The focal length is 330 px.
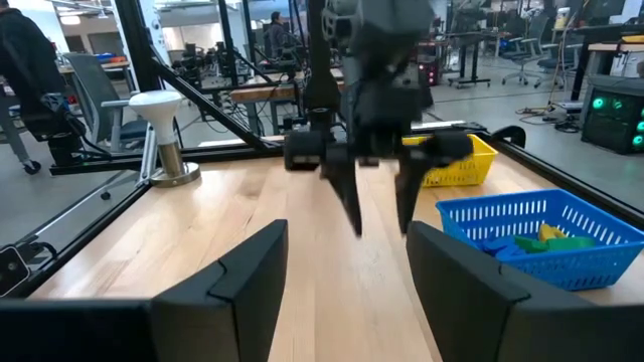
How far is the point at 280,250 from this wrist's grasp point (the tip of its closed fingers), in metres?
0.03

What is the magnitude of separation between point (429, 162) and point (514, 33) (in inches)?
177.22

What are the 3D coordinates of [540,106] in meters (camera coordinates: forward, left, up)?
(3.412, -2.311, 0.805)

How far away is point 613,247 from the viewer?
0.29 metres

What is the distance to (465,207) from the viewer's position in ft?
1.26

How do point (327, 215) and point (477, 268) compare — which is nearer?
point (477, 268)

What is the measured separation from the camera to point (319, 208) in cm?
52.4

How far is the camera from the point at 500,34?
12.696 feet

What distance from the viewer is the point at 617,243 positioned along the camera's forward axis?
325 mm

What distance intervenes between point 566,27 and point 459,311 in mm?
4449

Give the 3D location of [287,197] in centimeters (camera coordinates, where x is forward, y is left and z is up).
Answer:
(56.6, 6.0, -2.7)

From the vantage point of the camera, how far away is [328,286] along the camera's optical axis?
35.9 centimetres

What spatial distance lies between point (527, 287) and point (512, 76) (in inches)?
197.19

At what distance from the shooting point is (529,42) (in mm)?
3948

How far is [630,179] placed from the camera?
2.12 metres

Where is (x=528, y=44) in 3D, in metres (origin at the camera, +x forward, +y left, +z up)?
(3.963, -2.538, 1.688)

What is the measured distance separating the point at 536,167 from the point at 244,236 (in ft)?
1.74

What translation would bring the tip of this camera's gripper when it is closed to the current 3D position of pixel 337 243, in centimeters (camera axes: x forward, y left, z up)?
(32.2, -1.0, -6.3)

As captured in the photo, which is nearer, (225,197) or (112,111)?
(225,197)

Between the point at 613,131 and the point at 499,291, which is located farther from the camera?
the point at 613,131

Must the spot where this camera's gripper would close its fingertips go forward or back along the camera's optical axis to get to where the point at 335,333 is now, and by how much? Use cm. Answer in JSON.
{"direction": "forward", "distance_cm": 18.9}

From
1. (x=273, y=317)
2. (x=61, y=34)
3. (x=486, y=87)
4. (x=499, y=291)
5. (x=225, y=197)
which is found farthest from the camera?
(x=486, y=87)

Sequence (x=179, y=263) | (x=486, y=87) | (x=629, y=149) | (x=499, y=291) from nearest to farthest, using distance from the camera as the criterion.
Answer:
(x=499, y=291) < (x=179, y=263) < (x=629, y=149) < (x=486, y=87)

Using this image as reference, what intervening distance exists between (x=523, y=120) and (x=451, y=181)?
10.861ft

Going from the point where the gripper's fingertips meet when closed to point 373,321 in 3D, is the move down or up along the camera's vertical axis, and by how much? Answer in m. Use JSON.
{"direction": "down", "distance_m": 0.113}

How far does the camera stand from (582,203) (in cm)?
36.5

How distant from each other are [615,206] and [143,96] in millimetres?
769
